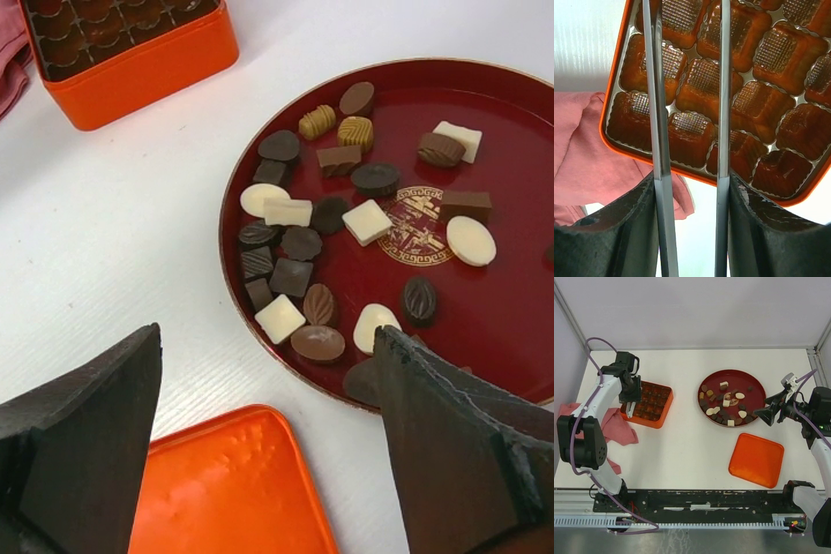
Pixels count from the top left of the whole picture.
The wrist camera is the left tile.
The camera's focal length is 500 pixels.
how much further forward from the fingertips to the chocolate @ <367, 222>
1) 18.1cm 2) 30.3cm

1) 18.1cm

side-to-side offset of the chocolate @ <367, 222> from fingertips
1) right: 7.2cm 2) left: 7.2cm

1) right: 7.2cm

